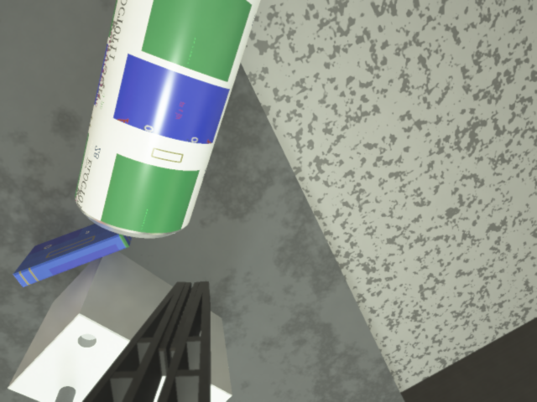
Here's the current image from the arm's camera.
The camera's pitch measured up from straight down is 25°.
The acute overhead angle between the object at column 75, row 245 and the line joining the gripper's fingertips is 17°.
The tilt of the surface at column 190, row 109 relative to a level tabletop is 25°.
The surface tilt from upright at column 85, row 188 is 37°.
